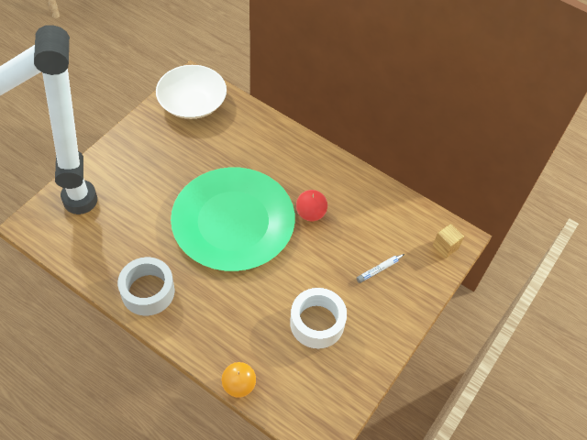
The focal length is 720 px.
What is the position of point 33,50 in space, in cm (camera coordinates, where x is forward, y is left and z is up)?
(119.0, 42.8, 27.8)

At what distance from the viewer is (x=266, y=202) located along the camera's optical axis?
1.573m

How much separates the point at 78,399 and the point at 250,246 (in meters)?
0.813

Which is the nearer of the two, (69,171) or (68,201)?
(69,171)

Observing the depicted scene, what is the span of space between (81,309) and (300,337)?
38.47 inches

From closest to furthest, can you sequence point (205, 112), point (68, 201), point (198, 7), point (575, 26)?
point (575, 26) → point (68, 201) → point (205, 112) → point (198, 7)

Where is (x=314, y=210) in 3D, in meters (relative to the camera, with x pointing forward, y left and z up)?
(1.513, -0.043, 0.020)

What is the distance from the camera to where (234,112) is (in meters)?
1.716

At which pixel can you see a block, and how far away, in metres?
(448, 240), 1.487 metres

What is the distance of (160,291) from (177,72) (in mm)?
591

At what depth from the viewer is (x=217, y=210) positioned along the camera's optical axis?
5.113 feet

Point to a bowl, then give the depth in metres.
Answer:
(191, 91), 1.740 metres

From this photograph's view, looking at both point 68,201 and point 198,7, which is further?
point 198,7

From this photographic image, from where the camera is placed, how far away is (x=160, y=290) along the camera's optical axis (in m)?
1.400

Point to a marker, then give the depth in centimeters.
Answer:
(378,269), 148.8 centimeters

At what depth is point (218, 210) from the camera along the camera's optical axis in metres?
1.558

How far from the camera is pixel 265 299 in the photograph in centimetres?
145.3

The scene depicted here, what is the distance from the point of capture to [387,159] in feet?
6.644

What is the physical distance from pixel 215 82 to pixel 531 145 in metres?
0.755

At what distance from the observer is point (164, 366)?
2.047 meters
